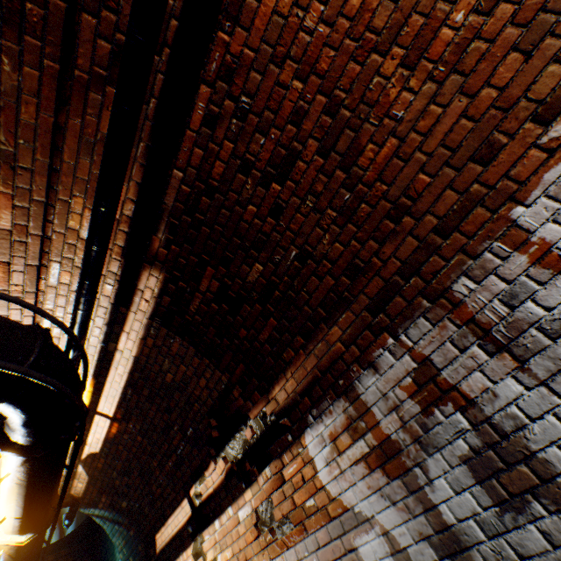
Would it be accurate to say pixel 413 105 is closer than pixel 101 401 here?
Yes

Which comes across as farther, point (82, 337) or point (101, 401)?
point (101, 401)

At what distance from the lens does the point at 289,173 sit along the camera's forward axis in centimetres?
204

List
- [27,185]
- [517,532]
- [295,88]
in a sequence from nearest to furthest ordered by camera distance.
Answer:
[517,532], [295,88], [27,185]

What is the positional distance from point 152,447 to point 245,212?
140 inches

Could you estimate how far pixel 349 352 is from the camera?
1.97 metres

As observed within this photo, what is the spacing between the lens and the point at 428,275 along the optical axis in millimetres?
1611

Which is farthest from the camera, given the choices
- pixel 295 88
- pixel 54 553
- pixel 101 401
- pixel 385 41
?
pixel 54 553

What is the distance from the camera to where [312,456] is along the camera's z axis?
216 centimetres

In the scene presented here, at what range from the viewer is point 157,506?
4.11 metres

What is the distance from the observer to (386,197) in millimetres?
1758

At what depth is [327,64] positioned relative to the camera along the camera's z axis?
1.75 meters

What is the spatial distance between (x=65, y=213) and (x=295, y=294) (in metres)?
2.03

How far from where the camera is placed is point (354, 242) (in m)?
1.91

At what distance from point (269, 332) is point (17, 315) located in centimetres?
240

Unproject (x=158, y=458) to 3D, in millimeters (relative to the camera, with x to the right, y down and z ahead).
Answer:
(-1672, 2427, 3836)

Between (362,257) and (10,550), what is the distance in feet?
17.1

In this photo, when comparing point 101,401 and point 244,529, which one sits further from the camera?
point 101,401

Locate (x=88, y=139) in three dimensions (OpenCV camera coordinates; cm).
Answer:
(-142, -104, 206)

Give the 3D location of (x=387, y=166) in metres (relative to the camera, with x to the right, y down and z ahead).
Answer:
(0.66, -0.71, 1.73)

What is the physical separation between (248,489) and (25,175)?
3.22 m

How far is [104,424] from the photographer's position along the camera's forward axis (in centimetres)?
394

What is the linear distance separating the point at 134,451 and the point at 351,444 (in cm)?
362
